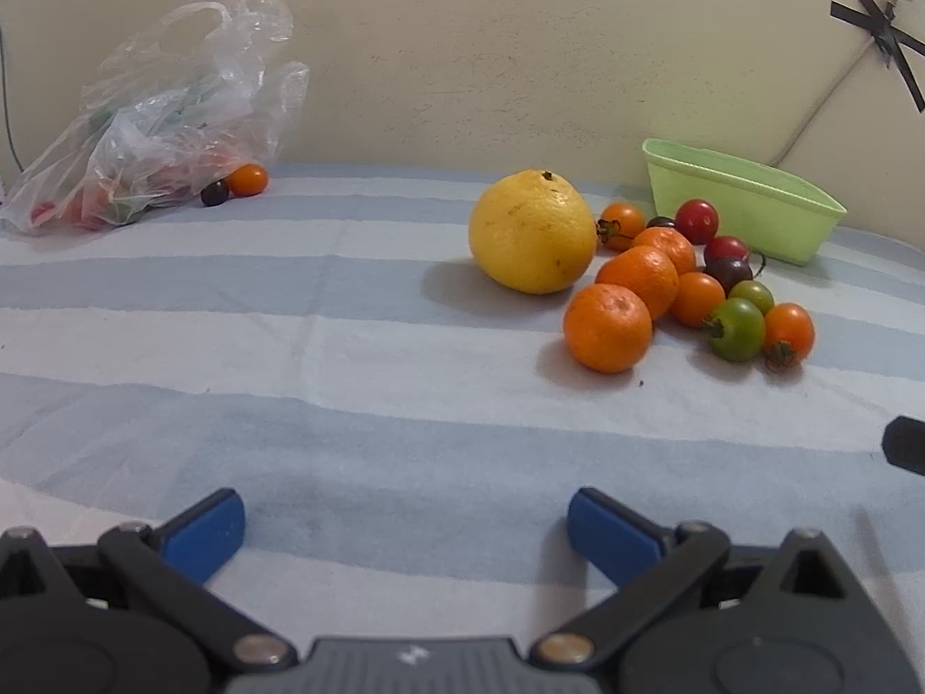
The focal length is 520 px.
[INFO] the large yellow fruit at (533, 231) est. width: 6.1cm
[INFO] camera-nearest of the dark round fruit at (214, 194) and the light green basket: The light green basket
[INFO] farther from viewpoint the red cherry tomato at (696, 219) vs the orange tomato at (245, 181): The orange tomato
[INFO] dist the large yellow fruit at (533, 231) to the orange tomato at (245, 181): 25.9cm
